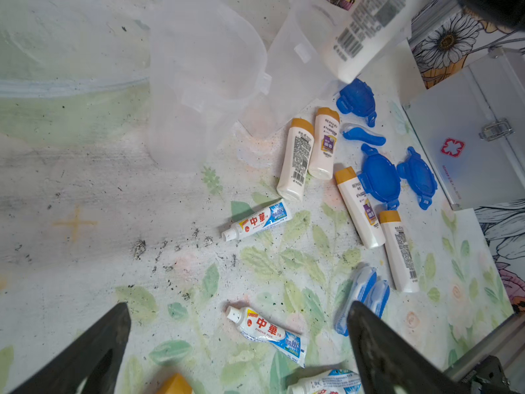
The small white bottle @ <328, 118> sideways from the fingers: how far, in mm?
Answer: 142 millimeters to the right
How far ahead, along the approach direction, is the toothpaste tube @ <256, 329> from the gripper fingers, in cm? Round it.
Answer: approximately 8 centimeters
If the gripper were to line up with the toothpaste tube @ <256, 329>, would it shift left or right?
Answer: right
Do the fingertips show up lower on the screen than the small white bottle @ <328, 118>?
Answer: yes
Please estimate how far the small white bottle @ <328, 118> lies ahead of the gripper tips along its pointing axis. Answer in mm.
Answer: approximately 310 millimeters
